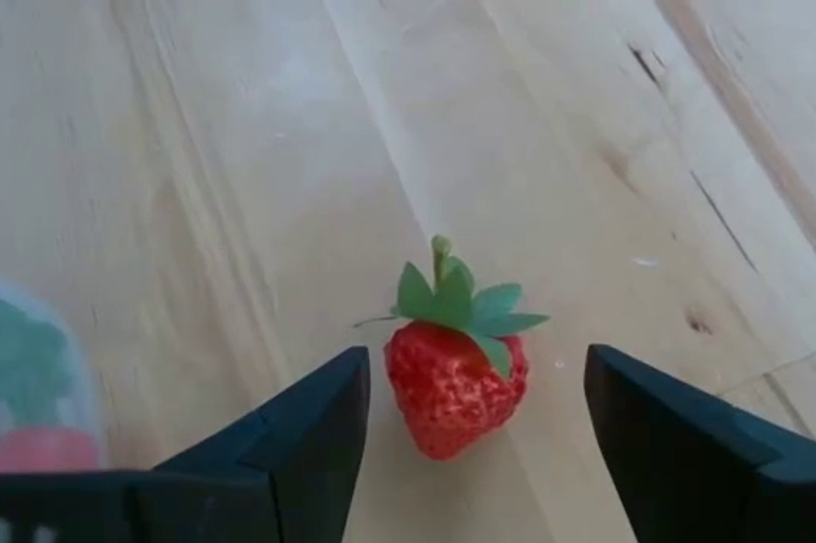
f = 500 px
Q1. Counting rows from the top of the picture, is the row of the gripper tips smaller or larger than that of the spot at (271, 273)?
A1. The row number is larger for the gripper tips.

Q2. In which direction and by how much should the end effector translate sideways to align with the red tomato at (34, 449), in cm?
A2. To be in line with the red tomato at (34, 449), the fingertips should slide 11 cm to the left.

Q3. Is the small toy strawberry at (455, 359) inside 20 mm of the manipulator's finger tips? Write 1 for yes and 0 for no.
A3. 1

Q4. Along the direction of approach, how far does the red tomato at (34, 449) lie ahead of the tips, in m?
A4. The red tomato at (34, 449) lies ahead of the gripper tips, along the gripper axis, by 0.01 m.

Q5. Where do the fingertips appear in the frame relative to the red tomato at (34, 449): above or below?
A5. In the frame, the fingertips are above the red tomato at (34, 449).

